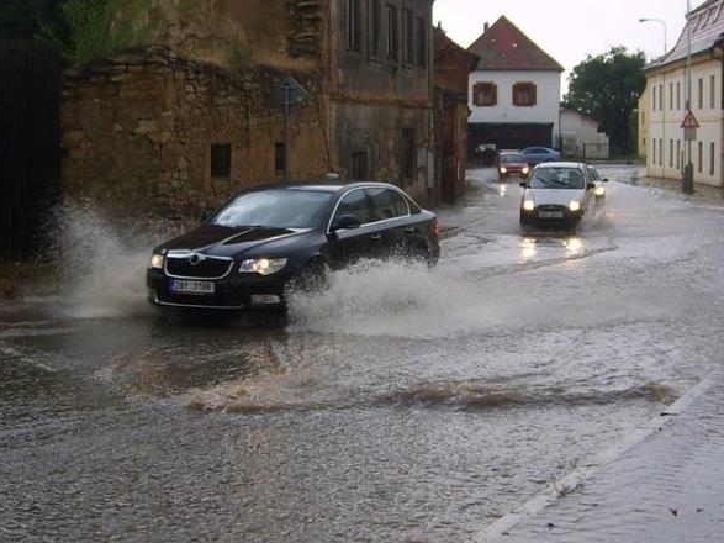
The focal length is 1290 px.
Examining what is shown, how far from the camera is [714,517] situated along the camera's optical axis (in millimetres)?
6298

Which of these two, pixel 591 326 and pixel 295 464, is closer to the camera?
pixel 295 464

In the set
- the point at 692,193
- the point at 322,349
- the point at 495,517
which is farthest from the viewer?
the point at 692,193

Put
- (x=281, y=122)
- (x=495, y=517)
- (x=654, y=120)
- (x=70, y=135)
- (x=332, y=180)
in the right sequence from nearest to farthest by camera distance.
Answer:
(x=495, y=517) → (x=332, y=180) → (x=70, y=135) → (x=281, y=122) → (x=654, y=120)

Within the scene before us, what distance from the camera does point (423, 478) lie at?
723 centimetres

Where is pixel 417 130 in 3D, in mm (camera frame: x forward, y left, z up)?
(37887, -1640, 4168)

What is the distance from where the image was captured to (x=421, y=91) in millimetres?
38347

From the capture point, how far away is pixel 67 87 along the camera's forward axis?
18450mm

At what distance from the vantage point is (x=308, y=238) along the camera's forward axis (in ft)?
45.2

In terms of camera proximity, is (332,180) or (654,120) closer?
(332,180)

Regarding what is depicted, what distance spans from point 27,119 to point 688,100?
40.2 metres

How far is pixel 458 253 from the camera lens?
78.5 feet

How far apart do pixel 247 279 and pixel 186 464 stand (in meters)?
5.72

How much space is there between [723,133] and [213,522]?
173 feet

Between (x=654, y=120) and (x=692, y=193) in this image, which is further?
(x=654, y=120)

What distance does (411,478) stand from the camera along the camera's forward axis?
723cm

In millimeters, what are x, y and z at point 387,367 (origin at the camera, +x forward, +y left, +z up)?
(10940, -221, -813)

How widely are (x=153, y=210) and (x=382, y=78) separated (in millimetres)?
16023

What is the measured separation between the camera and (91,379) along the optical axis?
33.9ft

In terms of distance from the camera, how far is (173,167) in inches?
747

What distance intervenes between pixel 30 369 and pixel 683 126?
44.4 metres

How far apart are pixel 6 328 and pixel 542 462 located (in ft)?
24.1

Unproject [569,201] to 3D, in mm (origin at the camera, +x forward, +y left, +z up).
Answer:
(30414, -4928, 1658)
